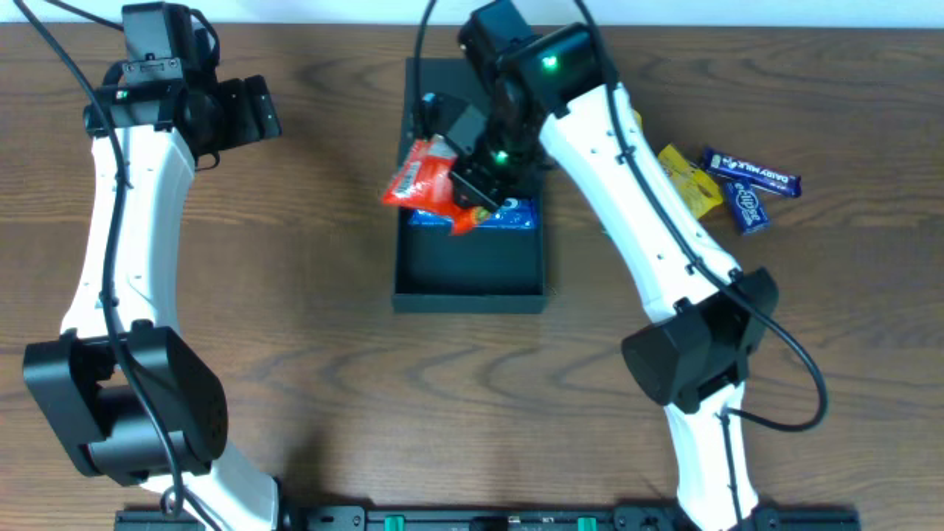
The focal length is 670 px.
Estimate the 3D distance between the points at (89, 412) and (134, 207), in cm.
14.5
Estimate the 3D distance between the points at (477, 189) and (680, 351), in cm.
27.1
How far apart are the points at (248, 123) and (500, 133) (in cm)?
28.0
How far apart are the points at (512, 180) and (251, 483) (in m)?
0.386
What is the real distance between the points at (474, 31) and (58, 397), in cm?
43.2
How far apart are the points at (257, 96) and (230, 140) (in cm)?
6.0
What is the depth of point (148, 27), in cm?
57.8
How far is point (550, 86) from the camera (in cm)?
51.0
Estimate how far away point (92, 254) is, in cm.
46.5
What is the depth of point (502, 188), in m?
0.672
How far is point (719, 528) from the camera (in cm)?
65.5
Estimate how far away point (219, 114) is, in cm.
66.8
